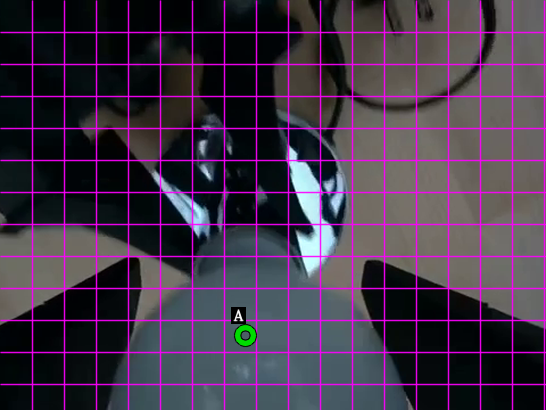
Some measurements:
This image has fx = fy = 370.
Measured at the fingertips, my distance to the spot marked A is 0.040 m.
